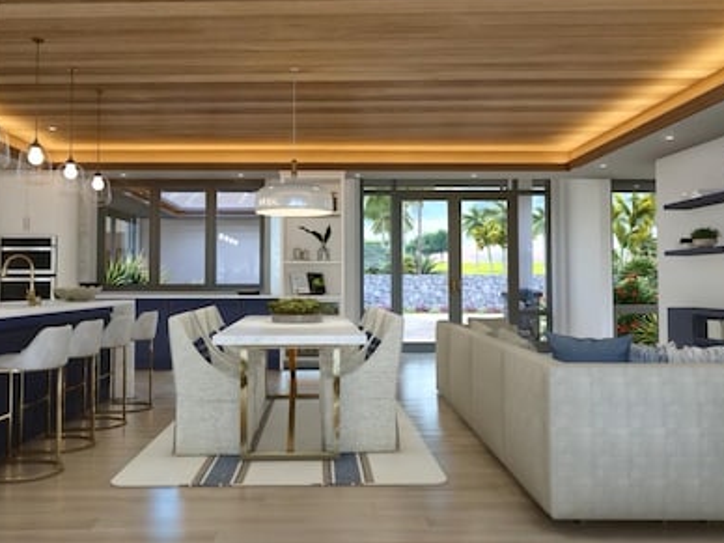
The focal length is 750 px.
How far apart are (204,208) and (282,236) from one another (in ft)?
4.06

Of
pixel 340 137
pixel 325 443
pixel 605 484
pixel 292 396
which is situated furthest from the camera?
pixel 340 137

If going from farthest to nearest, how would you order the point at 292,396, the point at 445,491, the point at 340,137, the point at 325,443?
the point at 340,137
the point at 292,396
the point at 325,443
the point at 445,491

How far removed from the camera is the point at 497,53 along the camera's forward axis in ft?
16.0

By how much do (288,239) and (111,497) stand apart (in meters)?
5.36

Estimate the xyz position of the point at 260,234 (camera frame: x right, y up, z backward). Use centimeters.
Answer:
(-125, 46, -914)

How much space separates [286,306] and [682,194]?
4.46 m

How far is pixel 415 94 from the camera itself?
5917 millimetres

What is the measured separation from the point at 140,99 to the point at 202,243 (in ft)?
10.9

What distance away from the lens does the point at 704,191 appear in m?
6.84

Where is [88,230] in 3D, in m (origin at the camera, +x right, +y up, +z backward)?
(-3.25, 0.49, -8.76)

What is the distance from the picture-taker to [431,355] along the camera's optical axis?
9660 mm

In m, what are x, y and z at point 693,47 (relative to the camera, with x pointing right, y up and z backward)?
(2.13, 1.44, -4.88)

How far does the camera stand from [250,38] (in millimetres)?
4514

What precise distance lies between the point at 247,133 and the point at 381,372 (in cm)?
372

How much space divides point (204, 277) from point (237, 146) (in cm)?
187

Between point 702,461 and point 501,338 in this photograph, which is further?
point 501,338

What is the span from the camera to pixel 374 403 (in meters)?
4.41

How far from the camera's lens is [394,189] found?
9.99 m

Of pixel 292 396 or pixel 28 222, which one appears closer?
pixel 292 396

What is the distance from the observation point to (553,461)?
301cm

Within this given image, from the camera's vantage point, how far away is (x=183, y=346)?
14.2 feet

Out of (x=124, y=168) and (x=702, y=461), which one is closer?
(x=702, y=461)
